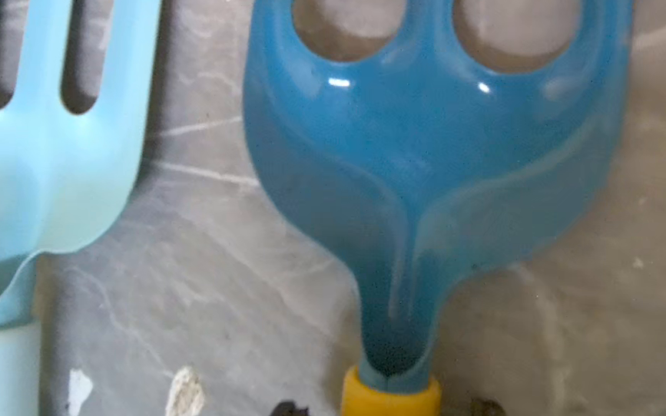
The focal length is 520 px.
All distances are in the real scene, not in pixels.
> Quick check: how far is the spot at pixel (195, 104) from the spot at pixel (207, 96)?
0.3 cm
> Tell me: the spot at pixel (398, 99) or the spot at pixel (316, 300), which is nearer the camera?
the spot at pixel (398, 99)
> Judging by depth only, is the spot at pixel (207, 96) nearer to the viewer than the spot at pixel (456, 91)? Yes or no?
no
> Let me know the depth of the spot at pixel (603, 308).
9.5 cm
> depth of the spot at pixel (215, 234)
12.1 cm
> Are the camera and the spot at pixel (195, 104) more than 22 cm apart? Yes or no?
no
